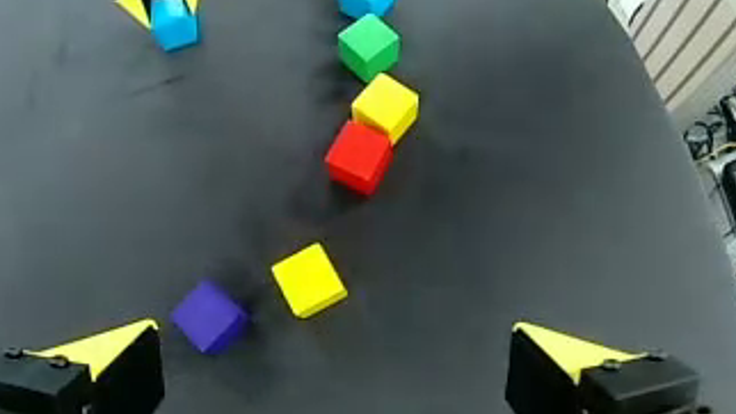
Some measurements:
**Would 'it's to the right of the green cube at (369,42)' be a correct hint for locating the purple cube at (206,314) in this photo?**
No

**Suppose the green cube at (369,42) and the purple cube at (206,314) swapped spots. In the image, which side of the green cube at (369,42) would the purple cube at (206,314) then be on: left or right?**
Right

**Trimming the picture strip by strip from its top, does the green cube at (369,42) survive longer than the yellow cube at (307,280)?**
No

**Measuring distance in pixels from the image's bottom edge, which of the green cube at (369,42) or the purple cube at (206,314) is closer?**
The purple cube

